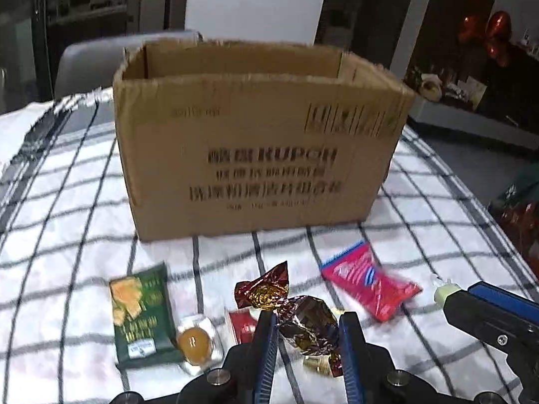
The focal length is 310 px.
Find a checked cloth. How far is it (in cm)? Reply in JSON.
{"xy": [62, 253], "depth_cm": 22.7}
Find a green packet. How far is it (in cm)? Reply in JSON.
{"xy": [142, 315], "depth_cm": 19.8}
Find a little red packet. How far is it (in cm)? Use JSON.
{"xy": [242, 325], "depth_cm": 20.9}
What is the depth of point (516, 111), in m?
2.42
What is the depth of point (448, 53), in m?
2.05
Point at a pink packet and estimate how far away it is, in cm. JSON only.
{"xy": [369, 285], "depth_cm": 24.8}
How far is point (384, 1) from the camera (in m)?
2.28
